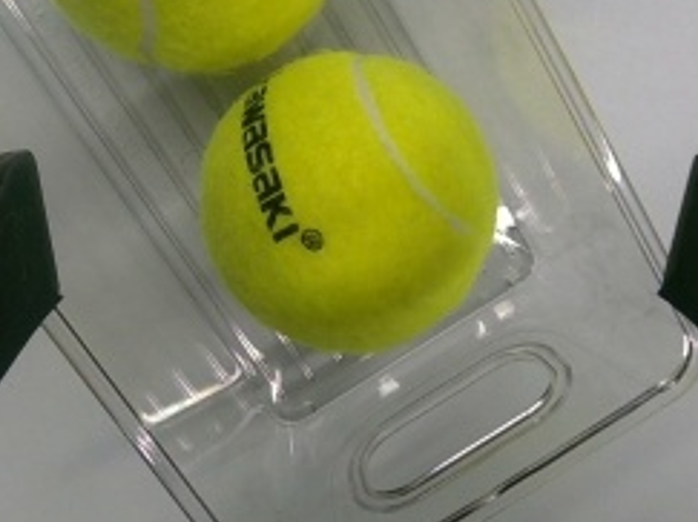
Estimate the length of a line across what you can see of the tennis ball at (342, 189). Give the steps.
Physical size ≈ 5.9 cm
Endpoints: (273, 78), (428, 326)
Size in pixels = √((428 − 273)² + (326 − 78)²) = 292 px
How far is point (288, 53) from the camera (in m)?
0.17
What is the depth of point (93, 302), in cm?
17.7
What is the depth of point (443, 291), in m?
0.12
